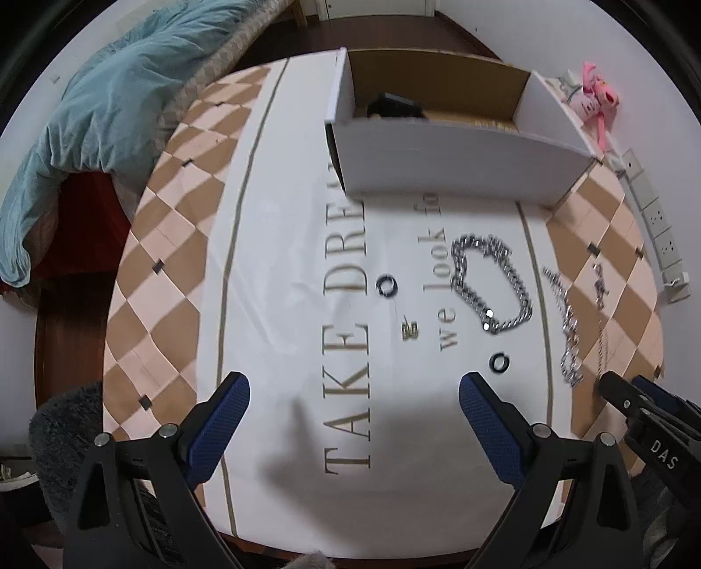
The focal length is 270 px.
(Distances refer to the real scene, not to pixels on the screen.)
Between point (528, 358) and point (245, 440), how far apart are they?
19.5 centimetres

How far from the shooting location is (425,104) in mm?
207

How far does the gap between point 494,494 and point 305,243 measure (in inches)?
8.67

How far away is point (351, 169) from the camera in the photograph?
0.162 m

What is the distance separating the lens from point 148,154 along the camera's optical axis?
0.258 m

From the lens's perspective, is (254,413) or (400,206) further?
(400,206)

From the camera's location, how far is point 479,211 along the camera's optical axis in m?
0.178

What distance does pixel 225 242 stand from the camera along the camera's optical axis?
0.191 metres

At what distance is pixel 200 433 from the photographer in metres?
0.066

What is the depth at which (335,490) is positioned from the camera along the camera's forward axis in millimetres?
138

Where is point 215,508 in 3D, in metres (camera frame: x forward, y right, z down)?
(0.136, -0.104, 0.159)

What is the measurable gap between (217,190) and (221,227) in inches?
1.78

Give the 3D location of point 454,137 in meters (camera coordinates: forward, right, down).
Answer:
(0.126, 0.058, -0.092)

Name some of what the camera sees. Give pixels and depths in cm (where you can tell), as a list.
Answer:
- open white cardboard box [455,161]: 14.6 cm
- white printed sheet [306,306]: 17.1 cm
- teal blanket [88,114]

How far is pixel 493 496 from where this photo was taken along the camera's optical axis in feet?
0.407

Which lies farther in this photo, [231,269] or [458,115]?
[458,115]

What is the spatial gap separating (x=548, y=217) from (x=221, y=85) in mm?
460

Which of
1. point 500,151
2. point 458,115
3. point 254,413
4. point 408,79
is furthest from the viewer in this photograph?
point 458,115
